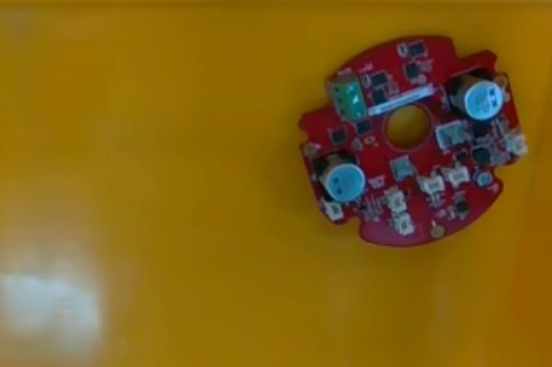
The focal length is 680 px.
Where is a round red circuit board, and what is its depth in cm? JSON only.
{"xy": [468, 120], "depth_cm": 28.3}
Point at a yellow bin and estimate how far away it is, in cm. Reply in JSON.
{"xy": [109, 201], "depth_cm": 29.6}
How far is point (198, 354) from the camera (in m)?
0.333
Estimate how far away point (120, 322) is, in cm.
32.2
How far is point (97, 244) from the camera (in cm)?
30.4
